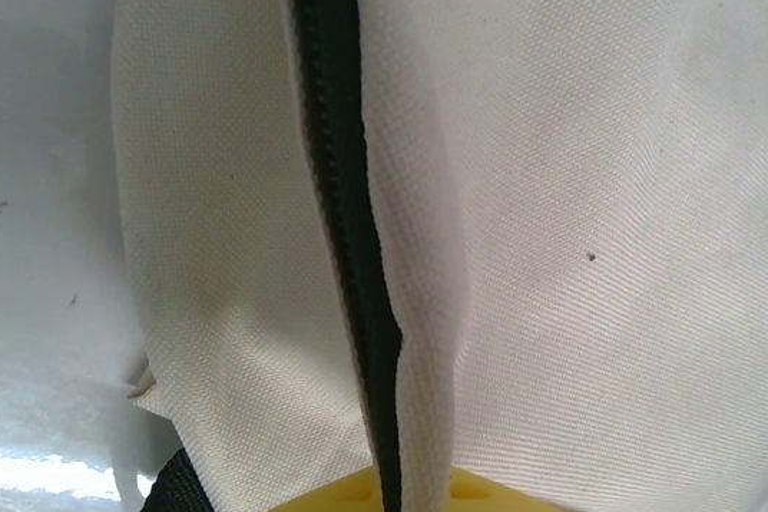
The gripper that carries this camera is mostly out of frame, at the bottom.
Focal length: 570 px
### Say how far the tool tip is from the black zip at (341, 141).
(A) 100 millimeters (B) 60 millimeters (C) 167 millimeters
B

